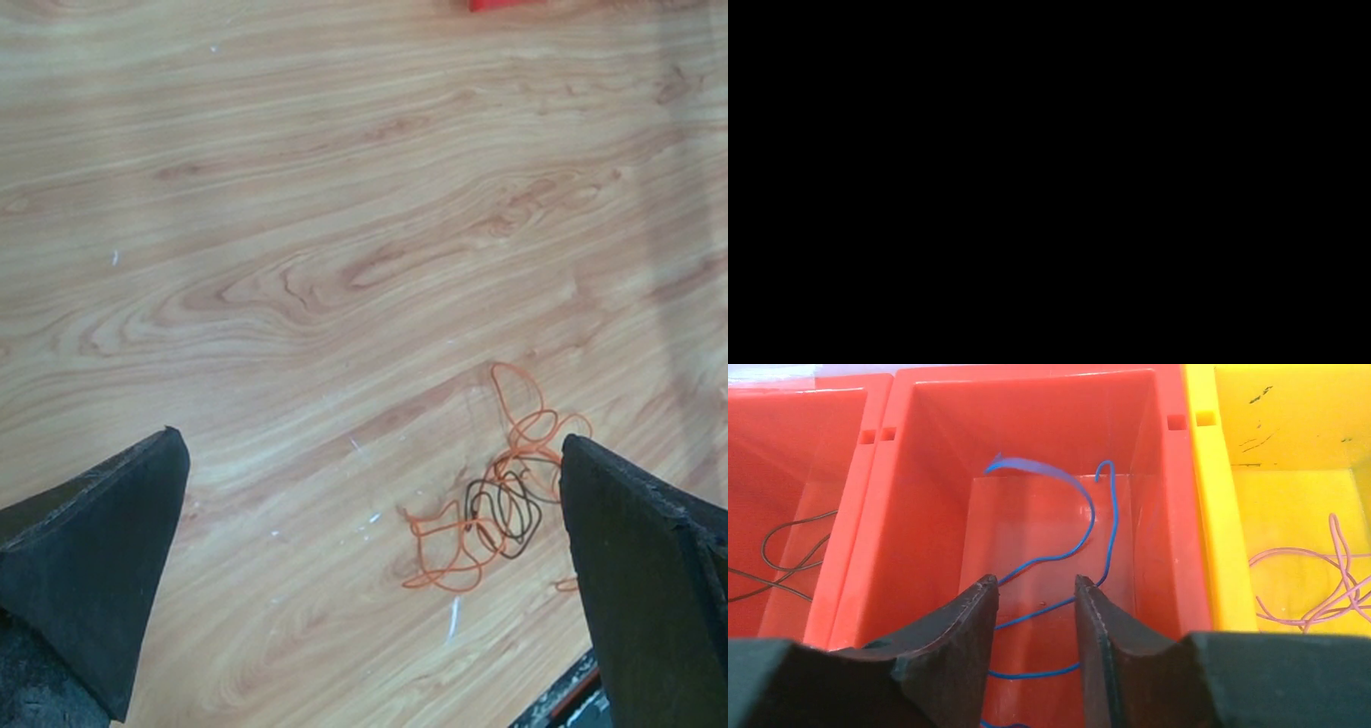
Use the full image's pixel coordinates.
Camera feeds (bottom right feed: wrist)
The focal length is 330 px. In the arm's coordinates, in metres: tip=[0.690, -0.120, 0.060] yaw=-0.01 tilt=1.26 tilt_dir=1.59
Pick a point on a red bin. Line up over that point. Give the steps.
Red bin: at (916, 478)
Going straight down, the gripper lands at: (1042, 599)
Error right in the picture ≈ -0.048 m
Error up in the picture ≈ 0.043 m
Picture right, in the arm's axes = (cos(yaw), sin(yaw)) = (cos(-0.01), sin(-0.01)) = (1.000, -0.010)
Picture up, in the arm's axes = (-sin(yaw), cos(yaw)) = (0.010, 1.000)
Move = error right * picture right + error up * picture up = -0.048 * (1.000, -0.010) + 0.043 * (0.010, 1.000) = (-0.048, 0.043) m
New position = tip + move = (0.690, -0.120) + (-0.048, 0.043) = (0.642, -0.077) m
Length of the move = sqrt((-0.048)^2 + 0.043^2) = 0.064 m
Lined up already (within 0.02 m)? 0.064 >= 0.02, so no
